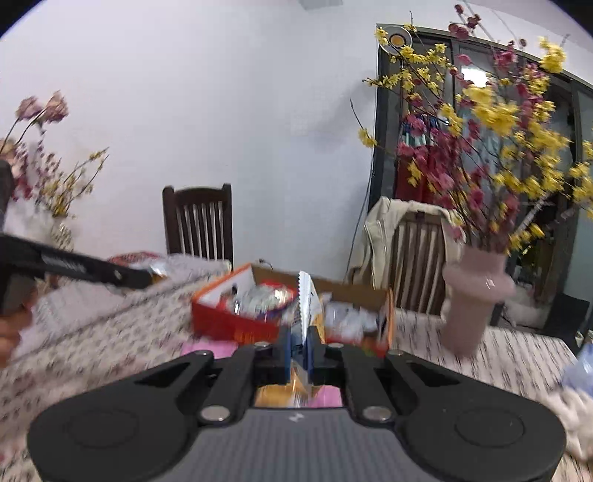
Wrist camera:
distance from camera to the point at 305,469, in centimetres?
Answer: 4.0cm
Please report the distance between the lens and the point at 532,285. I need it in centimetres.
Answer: 254.1cm
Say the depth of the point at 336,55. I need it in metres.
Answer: 1.548m
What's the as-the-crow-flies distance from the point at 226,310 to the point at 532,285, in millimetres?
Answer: 3748mm
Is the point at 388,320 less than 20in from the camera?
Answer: yes
